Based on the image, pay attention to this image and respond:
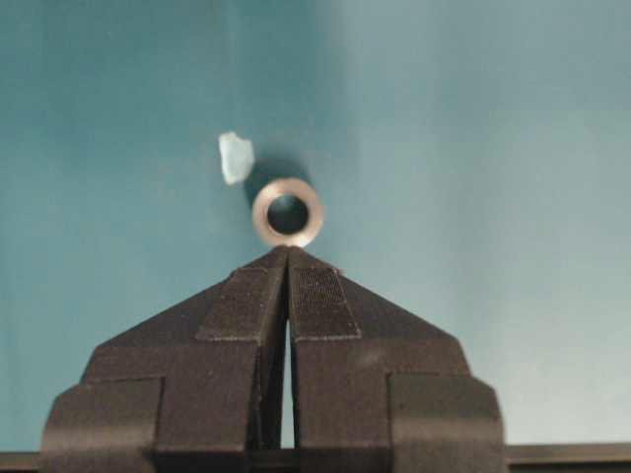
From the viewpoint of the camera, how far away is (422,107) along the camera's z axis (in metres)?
0.21

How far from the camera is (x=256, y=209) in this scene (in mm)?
216

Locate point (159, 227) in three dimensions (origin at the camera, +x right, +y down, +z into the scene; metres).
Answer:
(-0.051, -0.002, 0.221)

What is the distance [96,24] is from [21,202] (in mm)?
66

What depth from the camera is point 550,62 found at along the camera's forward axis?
21.2 cm

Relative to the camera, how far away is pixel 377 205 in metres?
0.22

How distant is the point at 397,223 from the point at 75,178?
0.11 metres

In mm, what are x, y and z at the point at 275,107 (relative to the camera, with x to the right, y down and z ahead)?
(-10, -42, 214)

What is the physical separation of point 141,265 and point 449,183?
11.2 centimetres

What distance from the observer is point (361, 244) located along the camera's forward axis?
224 mm

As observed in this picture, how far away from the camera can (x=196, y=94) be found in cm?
21.2

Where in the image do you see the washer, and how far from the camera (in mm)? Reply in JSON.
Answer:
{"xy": [287, 212], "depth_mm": 222}

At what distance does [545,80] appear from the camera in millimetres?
213

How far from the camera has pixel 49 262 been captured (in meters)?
0.22

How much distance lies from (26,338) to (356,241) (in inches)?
4.91
